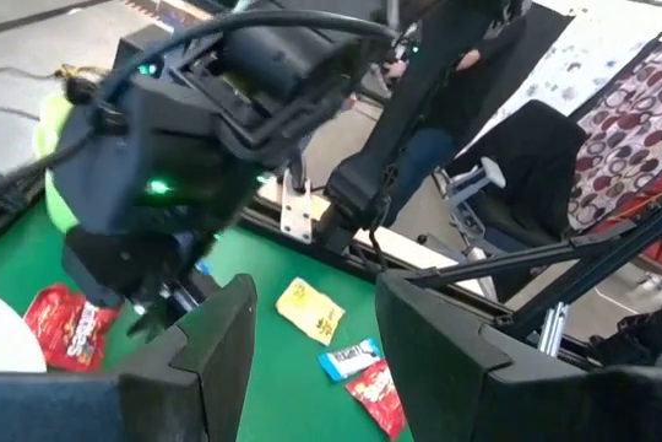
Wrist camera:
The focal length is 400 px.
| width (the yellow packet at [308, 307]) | 7.7 centimetres |
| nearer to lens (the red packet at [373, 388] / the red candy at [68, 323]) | the red candy |
